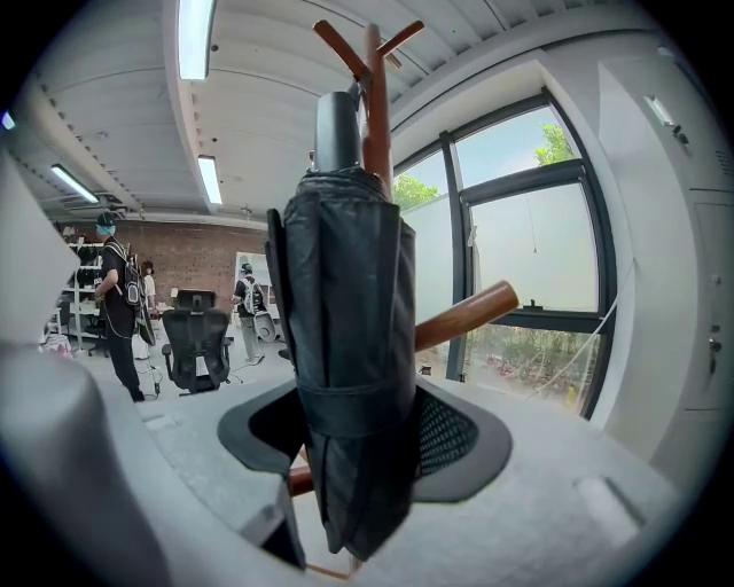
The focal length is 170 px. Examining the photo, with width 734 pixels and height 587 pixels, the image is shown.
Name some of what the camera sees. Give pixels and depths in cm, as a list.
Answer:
- umbrella (344, 344): 5.6 cm
- wooden peg (465, 315): 8.7 cm

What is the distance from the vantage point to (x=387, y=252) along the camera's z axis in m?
0.06

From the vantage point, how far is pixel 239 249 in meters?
3.18

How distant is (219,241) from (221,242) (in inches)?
2.24

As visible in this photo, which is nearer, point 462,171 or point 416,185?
point 462,171

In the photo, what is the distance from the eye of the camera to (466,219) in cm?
106.3

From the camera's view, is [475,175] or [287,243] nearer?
[287,243]

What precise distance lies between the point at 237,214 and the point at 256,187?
1.08 metres

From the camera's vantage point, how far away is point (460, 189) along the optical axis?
3.516 ft

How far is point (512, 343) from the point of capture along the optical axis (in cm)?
84.8

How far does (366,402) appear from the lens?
0.185 feet

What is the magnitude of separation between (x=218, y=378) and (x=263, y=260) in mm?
2818

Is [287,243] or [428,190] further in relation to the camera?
[428,190]

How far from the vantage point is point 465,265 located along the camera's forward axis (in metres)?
1.07

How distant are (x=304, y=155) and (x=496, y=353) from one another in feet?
9.15

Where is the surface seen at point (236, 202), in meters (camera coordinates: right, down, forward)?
(-2.415, -1.698, 2.656)

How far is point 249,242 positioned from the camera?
10.773 feet

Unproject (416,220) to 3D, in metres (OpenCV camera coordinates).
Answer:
(0.483, -0.642, 1.474)
